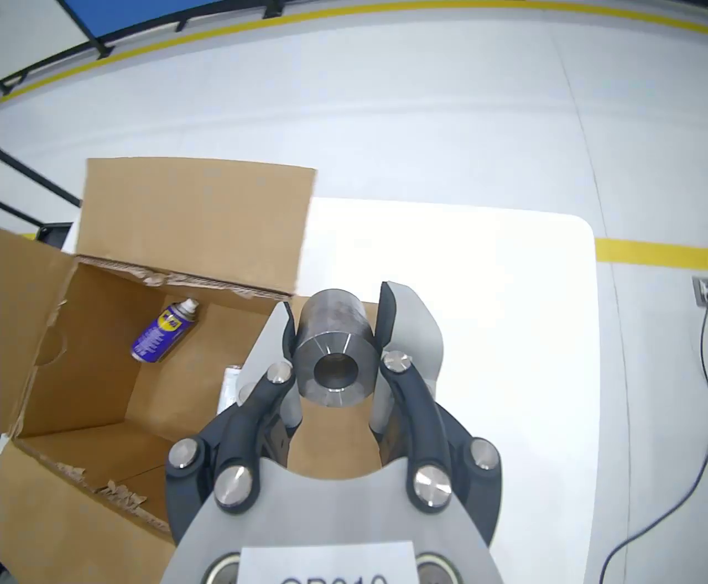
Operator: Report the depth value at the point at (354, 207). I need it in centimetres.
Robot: 45.4
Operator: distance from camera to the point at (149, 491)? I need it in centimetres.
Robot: 27.5
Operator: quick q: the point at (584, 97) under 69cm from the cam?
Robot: Nope.
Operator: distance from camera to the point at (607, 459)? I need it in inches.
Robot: 29.7
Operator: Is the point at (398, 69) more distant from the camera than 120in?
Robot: Nope.
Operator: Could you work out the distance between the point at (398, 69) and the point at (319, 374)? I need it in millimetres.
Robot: 1803
